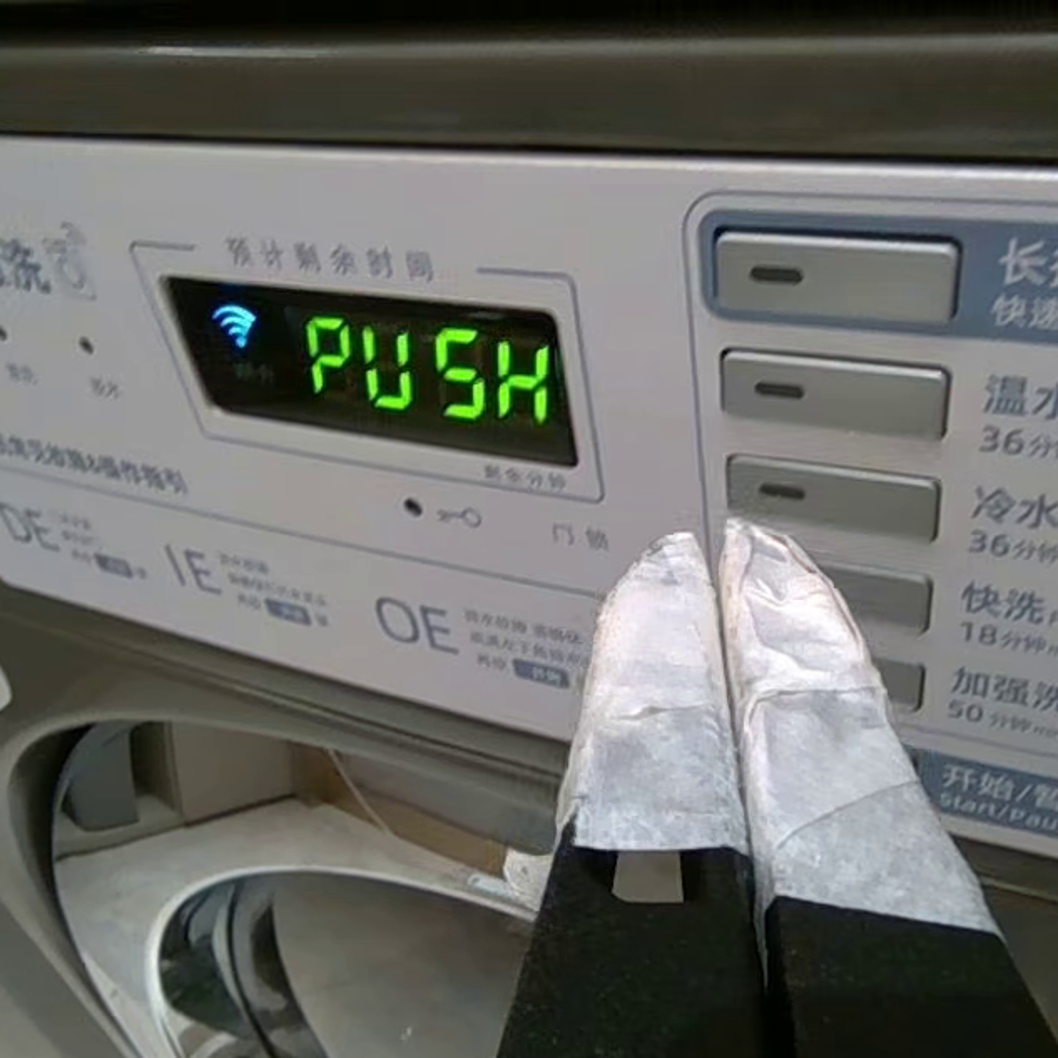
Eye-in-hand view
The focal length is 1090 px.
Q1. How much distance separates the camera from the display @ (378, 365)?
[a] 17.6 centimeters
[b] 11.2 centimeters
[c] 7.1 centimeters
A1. a

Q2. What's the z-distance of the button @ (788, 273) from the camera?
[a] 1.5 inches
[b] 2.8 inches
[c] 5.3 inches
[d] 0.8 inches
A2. c

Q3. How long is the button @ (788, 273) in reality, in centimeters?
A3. 2.9 centimeters

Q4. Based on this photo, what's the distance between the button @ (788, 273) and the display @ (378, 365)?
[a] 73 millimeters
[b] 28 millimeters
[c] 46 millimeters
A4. a

